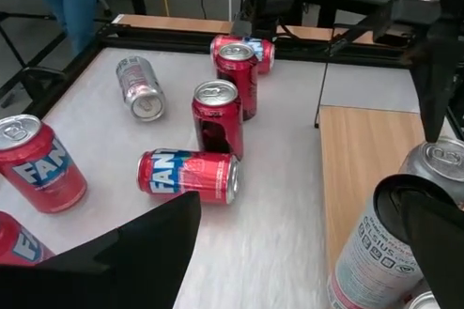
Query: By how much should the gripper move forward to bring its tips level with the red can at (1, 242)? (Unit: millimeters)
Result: 110 millimeters
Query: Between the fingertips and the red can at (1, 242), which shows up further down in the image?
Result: the red can at (1, 242)
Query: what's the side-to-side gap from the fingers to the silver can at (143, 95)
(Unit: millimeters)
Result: 212 millimeters left
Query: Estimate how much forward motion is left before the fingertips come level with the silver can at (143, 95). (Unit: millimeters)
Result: 382 millimeters
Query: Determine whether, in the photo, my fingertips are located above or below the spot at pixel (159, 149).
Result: below
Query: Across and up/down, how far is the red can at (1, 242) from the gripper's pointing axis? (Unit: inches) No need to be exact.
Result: 9 inches left / 4 inches down
